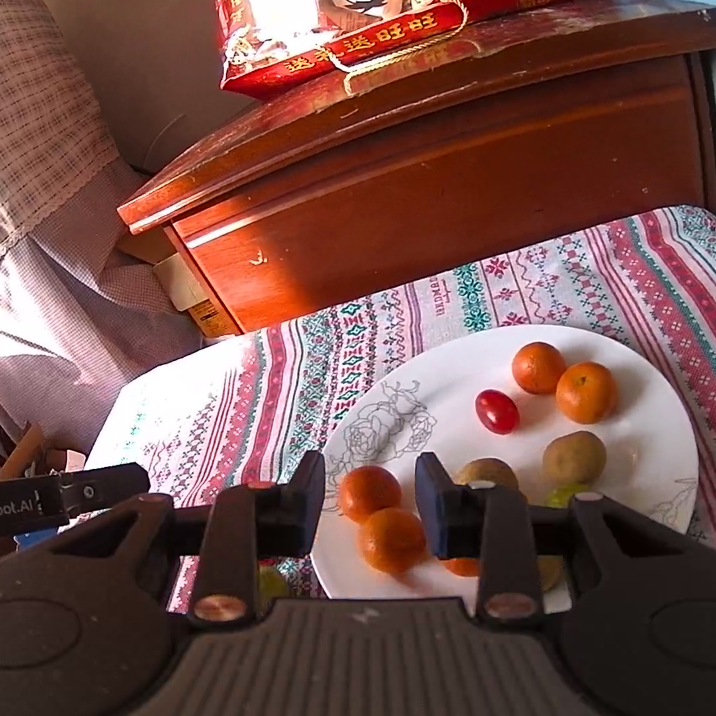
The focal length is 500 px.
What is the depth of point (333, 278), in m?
0.406
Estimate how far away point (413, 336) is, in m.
0.351
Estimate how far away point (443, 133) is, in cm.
31.3
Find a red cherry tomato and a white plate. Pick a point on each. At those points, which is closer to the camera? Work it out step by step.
Red cherry tomato: pixel (497, 411), depth ≈ 25.4 cm
White plate: pixel (656, 471), depth ≈ 19.5 cm
Comparison: 19.5 < 25.4
Answer: white plate
